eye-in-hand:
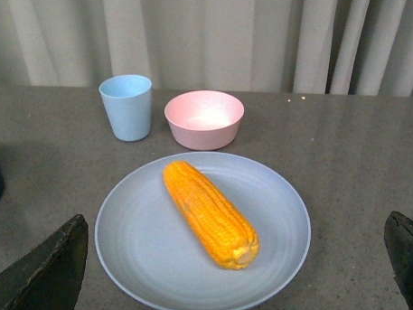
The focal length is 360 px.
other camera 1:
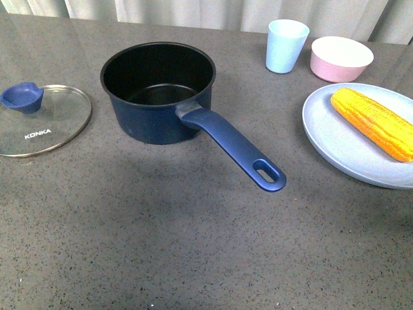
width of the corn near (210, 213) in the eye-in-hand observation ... 1.9 inches
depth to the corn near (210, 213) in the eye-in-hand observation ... 14.1 inches
